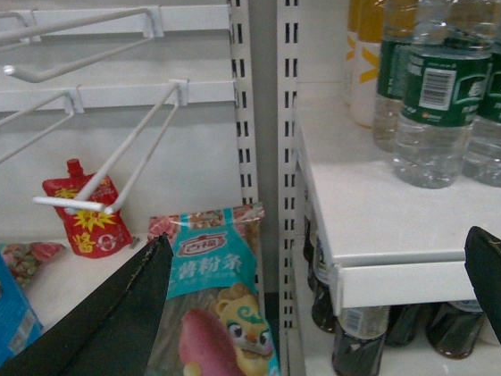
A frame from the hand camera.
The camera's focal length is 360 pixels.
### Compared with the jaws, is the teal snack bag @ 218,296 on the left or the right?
The answer is left.

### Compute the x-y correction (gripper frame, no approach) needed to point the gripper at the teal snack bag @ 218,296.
Shift 0.093 meters to the left and 0.302 meters down.

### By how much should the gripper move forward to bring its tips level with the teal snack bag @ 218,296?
That'd be 0.241 meters.

